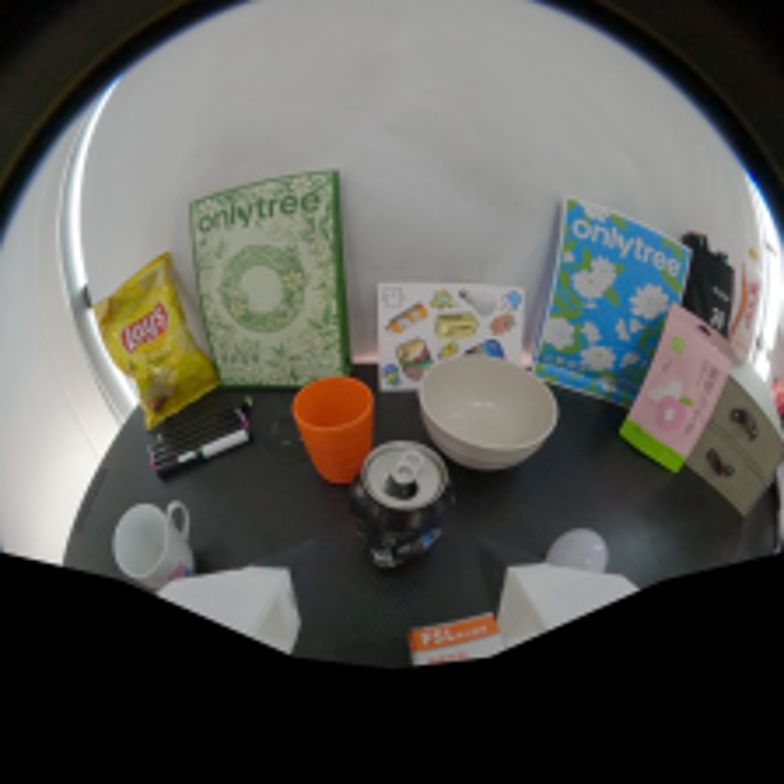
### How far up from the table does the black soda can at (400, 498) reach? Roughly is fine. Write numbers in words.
Eleven centimetres.

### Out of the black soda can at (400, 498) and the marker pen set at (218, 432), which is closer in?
The black soda can.

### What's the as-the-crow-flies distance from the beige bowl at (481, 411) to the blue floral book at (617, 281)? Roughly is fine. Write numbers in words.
Twenty-six centimetres.

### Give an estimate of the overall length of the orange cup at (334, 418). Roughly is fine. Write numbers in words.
Nine centimetres.

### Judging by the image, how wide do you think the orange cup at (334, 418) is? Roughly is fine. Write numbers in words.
Six centimetres.

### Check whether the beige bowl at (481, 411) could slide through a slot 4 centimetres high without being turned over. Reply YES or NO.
NO.

